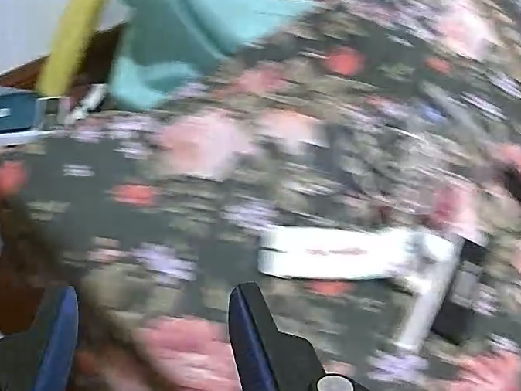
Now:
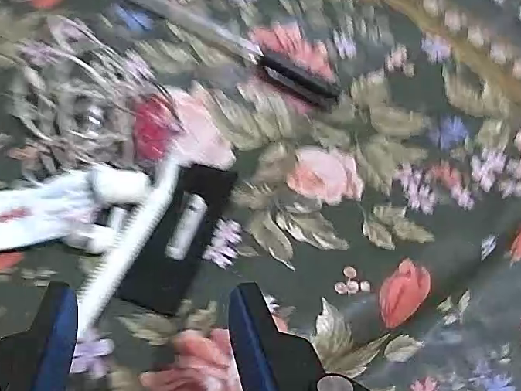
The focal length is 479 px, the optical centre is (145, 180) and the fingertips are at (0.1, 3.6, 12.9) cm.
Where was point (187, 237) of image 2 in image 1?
[465, 291]
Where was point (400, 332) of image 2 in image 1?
out of view
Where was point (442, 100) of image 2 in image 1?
out of view
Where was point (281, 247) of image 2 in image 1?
[517, 309]
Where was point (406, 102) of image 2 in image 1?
out of view
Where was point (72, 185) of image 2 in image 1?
[403, 239]
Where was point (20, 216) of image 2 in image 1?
[358, 254]
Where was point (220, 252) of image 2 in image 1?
[484, 305]
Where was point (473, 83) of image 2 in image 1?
out of view
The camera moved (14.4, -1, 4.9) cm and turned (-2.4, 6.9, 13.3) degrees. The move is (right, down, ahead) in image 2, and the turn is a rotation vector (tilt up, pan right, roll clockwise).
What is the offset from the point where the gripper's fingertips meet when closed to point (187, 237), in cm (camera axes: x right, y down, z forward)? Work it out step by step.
Match in image 1: (465, 291)
Lens distortion: too large to triangulate
Depth by eye ≈ 19.2 cm
Right of the camera = (x − centre x) × depth / focal length = (187 − 145) × 19.2 / 479 = 1.7 cm
Down from the camera = (y − centre y) × depth / focal length = (237 − 180) × 19.2 / 479 = 2.3 cm
Offset = (right, down, depth) − fingertips = (1.7, 2.3, 19.2) − (0.1, 3.6, 12.9) = (1.6, -1.3, 6.3) cm
Would closing now pinch that exact spot? no
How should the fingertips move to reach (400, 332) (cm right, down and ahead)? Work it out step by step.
Match in image 1: out of view, so can't triangulate
Depth by eye ≈ 17.4 cm
Right of the camera ≈ 10.8 cm
Down from the camera ≈ 6.4 cm
Offset = (right, down, depth) − fingertips = (10.8, 6.4, 17.4) − (0.1, 3.6, 12.9) = (10.7, 2.8, 4.5) cm
Would closing now pinch that exact spot? no
